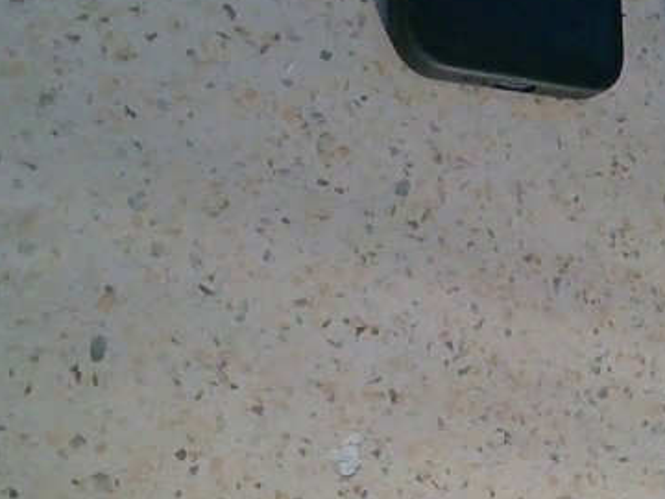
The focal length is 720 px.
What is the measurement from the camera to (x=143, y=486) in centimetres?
15.7

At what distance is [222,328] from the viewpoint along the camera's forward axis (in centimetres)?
16.9

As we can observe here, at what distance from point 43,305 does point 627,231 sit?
16.5 centimetres

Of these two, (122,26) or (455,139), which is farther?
(455,139)

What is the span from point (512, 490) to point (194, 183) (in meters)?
0.115

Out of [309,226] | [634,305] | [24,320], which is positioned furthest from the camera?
[634,305]

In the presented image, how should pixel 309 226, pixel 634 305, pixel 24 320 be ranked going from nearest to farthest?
pixel 24 320
pixel 309 226
pixel 634 305

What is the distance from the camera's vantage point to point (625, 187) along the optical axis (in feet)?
0.722

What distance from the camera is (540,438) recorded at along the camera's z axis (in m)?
0.195

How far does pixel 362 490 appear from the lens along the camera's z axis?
0.174 metres

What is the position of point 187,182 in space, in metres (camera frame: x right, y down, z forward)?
(-0.033, -0.015, 0.172)

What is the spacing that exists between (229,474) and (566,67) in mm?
144

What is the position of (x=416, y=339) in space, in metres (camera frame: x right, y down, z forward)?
(0.022, 0.023, 0.186)

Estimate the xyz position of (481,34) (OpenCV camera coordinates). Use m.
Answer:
(0.041, -0.058, 0.198)

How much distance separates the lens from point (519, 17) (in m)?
0.203

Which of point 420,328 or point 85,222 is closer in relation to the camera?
point 85,222

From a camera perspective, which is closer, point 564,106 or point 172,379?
point 172,379

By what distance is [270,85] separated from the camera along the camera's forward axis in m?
0.183

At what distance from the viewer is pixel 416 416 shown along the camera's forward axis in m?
0.182

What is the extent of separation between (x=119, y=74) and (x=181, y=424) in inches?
3.15

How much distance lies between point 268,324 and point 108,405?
4.0 cm

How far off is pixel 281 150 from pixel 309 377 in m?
0.056

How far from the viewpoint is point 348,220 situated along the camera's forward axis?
0.185 meters
